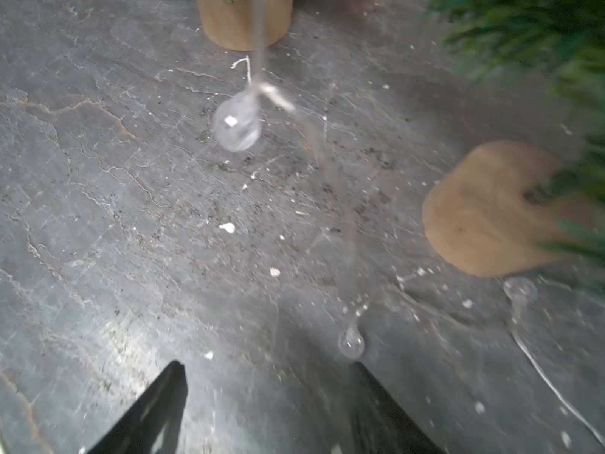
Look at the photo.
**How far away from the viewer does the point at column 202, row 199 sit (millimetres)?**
209mm.

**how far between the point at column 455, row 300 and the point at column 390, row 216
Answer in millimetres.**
73mm.

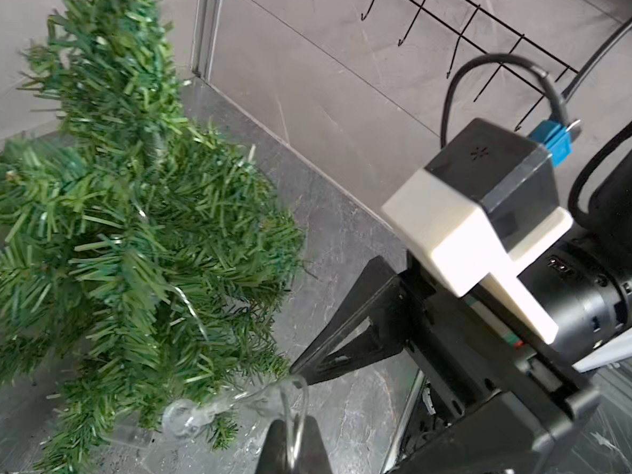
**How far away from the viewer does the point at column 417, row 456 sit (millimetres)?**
152mm.

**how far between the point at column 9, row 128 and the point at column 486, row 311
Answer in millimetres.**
711mm.

